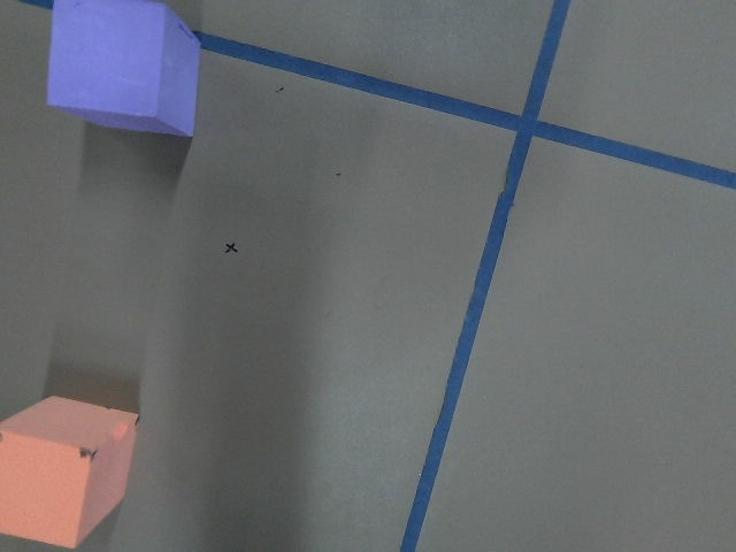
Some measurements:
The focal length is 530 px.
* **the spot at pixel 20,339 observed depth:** 13.9 inches
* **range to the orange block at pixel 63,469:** 11.6 inches
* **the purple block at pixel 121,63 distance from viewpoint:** 11.1 inches
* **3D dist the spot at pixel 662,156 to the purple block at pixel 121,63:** 13.0 inches
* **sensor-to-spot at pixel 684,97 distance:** 13.5 inches
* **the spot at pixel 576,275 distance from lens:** 13.8 inches
